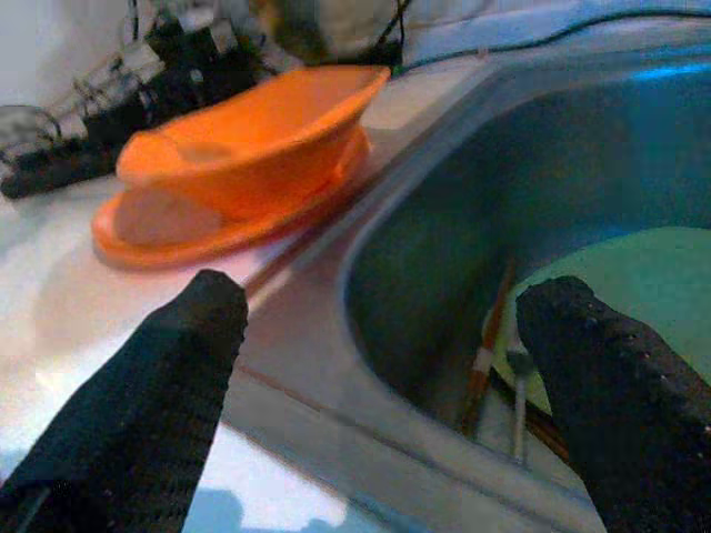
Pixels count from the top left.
(1) Measure the straight-line distance from pixel <651, 299> to pixel <636, 42>.
A: 30 inches B: 17 inches C: 9 inches D: 55 inches
Solution: C
(2) If I drew a straight line from pixel <557, 373> to pixel <438, 436>, how long would it be?
A: 3 inches B: 12 inches C: 8 inches D: 5 inches
Solution: A
(3) When you look at this photo, can you tell me which of the two, pixel <636, 42> or pixel <557, 373>, is positioned farther away from the camera that took it?
A: pixel <557, 373> B: pixel <636, 42>
Solution: B
(4) What's farther from the viewpoint: pixel <438, 436> or pixel <538, 134>?
A: pixel <438, 436> B: pixel <538, 134>
Solution: B
(5) Report the depth value at pixel <622, 17>.
A: 16 inches B: 9 inches
Solution: A
(6) What distance separates pixel <238, 242> from the camera?
A: 7 inches B: 12 inches
Solution: B
(7) For this image, is pixel <651, 299> less than 9 inches away from the camera?
A: Yes B: No
Solution: B
(8) how far apart pixel <538, 134> and pixel <238, 242>
A: 6 inches B: 11 inches
Solution: B
